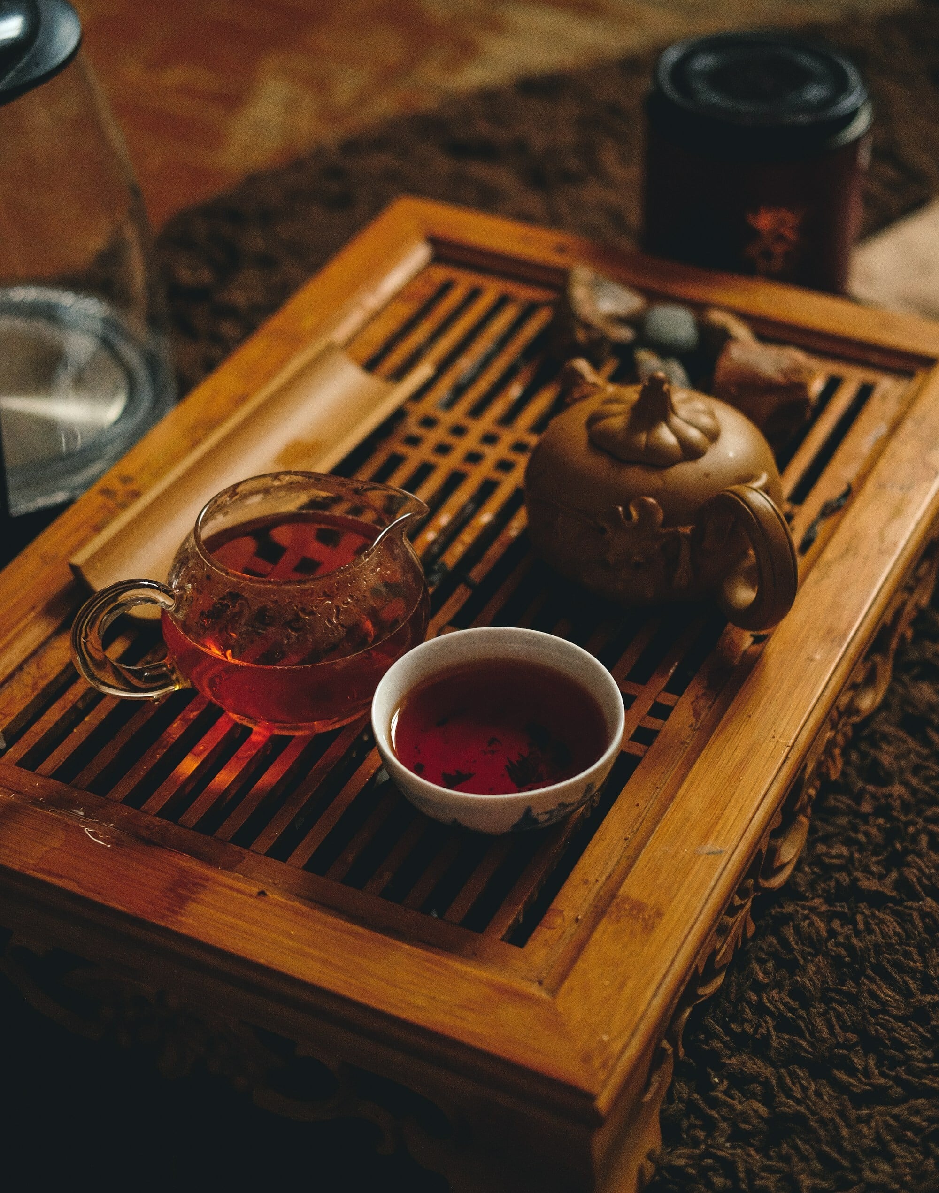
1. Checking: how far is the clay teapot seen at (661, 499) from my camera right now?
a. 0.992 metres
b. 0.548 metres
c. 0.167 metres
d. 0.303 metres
b
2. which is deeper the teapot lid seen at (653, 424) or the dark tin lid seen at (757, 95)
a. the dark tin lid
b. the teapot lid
a
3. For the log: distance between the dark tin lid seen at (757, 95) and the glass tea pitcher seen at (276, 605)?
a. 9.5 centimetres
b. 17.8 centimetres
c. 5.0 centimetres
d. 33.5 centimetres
d
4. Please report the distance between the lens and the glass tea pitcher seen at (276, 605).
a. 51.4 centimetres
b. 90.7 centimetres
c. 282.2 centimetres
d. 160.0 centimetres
a
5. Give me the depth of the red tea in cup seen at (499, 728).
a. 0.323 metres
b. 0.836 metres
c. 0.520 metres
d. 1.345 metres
c
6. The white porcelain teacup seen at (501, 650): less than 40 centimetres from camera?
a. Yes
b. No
b
